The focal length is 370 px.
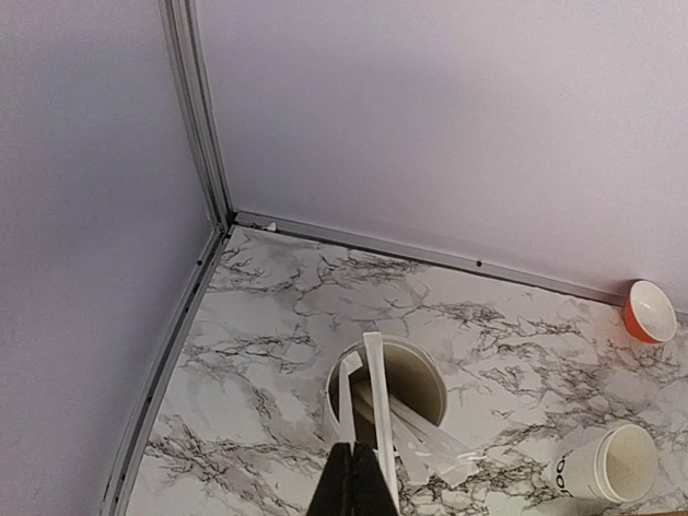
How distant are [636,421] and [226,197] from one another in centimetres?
75.6

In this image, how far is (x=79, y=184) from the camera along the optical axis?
0.288 metres

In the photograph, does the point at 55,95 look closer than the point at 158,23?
Yes

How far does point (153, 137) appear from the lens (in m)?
0.391

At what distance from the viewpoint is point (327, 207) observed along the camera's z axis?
56.0 cm

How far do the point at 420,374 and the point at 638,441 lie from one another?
0.283 meters

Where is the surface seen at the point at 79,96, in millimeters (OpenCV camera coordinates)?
(-241, -148, 255)

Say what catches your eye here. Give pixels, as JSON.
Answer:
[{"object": "white stick", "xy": [375, 395]}]

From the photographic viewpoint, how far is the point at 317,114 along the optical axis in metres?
0.434

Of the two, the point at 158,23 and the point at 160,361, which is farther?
the point at 160,361

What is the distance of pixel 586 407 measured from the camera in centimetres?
42.9

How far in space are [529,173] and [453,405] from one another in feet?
1.028

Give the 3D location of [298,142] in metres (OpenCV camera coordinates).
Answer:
(-0.061, -0.154, 0.474)

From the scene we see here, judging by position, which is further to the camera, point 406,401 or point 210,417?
point 210,417

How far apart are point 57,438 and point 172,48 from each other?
0.459 m

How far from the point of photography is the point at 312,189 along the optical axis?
539 millimetres

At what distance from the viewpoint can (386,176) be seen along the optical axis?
1.605 ft

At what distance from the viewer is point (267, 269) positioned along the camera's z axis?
0.536 meters
